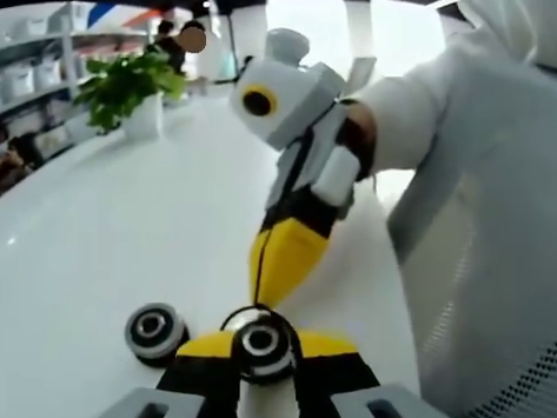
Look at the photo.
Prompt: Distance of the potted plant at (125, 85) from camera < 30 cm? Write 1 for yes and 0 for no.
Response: 0

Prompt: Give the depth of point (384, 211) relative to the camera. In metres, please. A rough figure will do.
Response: 0.26 m.

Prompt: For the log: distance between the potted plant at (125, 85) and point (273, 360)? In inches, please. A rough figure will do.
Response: 29 in.

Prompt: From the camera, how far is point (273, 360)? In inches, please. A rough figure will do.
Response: 4 in.

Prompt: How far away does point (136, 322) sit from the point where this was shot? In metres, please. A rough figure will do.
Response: 0.13 m.

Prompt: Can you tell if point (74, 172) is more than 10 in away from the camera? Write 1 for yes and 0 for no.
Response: 1

